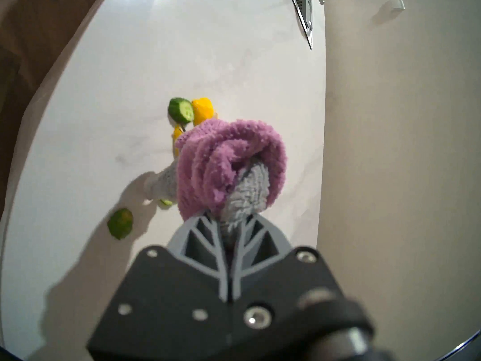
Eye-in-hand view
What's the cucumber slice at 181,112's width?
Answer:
25 mm wide.
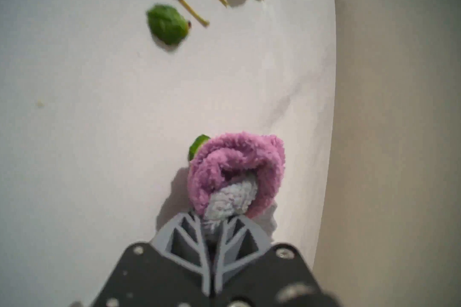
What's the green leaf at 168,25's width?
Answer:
20 mm wide.
